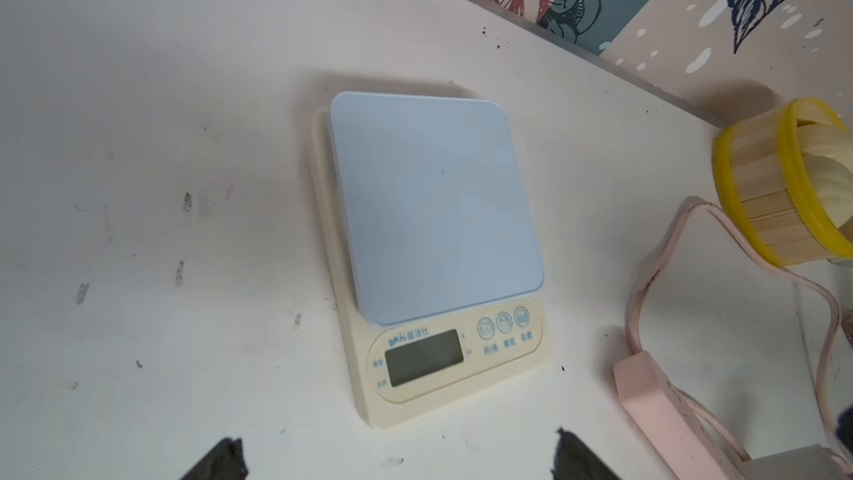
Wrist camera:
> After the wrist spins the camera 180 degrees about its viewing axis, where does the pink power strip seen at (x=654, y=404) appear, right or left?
left
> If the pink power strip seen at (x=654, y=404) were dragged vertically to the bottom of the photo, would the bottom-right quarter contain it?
yes
